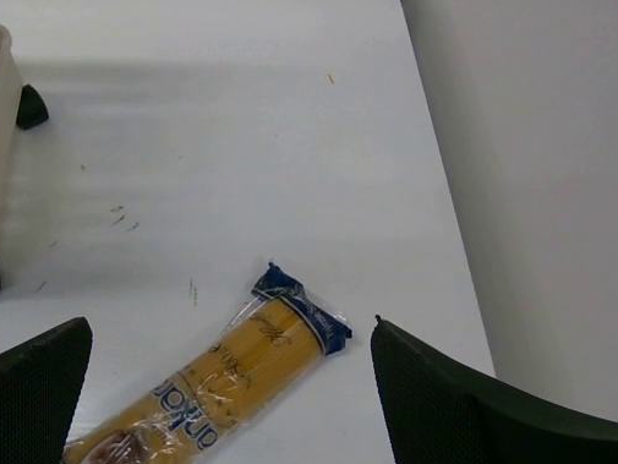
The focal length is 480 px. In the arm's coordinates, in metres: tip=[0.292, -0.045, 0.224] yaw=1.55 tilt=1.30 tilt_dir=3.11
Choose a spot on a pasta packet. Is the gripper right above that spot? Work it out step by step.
Pasta packet: at (132, 456)
Going straight down, the gripper lands at: (226, 412)
Gap right in the picture ≈ -0.056 m
Gap up in the picture ≈ -0.028 m
Picture right, in the arm's axes = (cos(yaw), sin(yaw)) = (cos(1.55), sin(1.55)) = (0.021, 1.000)
Picture up, in the arm's axes = (-sin(yaw), cos(yaw)) = (-1.000, 0.021)
Move = gap right · picture right + gap up · picture up = -0.056 · (0.021, 1.000) + (-0.028) · (-1.000, 0.021) = (0.027, -0.057) m
Target = tip + move = (0.292, -0.045) + (0.027, -0.057) = (0.319, -0.102) m
Length of the move = √(0.027² + (-0.057)²) = 0.063 m
Lined up (within 0.02 m)? 0.063 ≥ 0.02, so no
